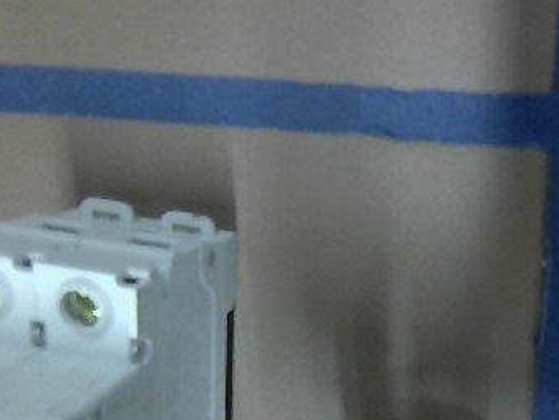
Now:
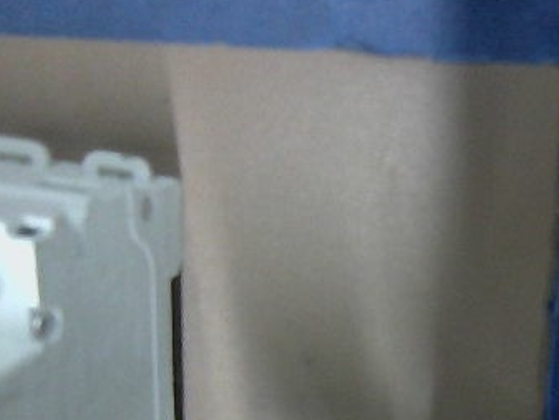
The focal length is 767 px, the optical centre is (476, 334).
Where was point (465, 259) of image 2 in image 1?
[465, 301]
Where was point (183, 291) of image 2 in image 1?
[235, 322]
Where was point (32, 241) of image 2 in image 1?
[134, 289]
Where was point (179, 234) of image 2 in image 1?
[234, 277]
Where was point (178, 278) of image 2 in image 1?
[232, 312]
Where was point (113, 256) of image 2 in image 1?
[187, 297]
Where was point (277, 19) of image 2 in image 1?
[318, 109]
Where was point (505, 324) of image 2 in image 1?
[498, 354]
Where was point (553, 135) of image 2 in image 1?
[537, 203]
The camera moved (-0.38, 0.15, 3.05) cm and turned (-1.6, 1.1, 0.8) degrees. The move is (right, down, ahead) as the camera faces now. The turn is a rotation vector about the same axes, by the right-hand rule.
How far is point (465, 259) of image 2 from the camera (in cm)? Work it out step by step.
Match in image 1: (465, 301)
Lens distortion: small
Corrected for the turn = (465, 301) rotated by (1.6, -1.1, -0.8) degrees = (450, 280)
Shift in y = 280 − 259 = 21 px
Pixels from centre = 280 − 334 = -54 px
Depth = (focal length × move down − pixels from centre × move ahead) / shift = (767 × 0.15 − (-54) × 3.05) / 21 = (115.05 − (-164.7)) / 21 = 279.75 / 21 = 13.3 cm
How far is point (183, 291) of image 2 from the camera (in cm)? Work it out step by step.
Match in image 1: (235, 322)
Lens distortion: small
Corrected for the turn = (235, 322) rotated by (1.6, -1.1, -0.8) degrees = (218, 304)
Shift in x = 218 − 183 = 35 px
Pixels from centre = 218 − 476 = -258 px
Depth = (focal length × move right − pixels from centre × move ahead) / shift = (767 × (-0.38) − (-258) × 3.05) / 35 = (-291.46 − (-786.9)) / 35 = 495.44 / 35 = 14.2 cm
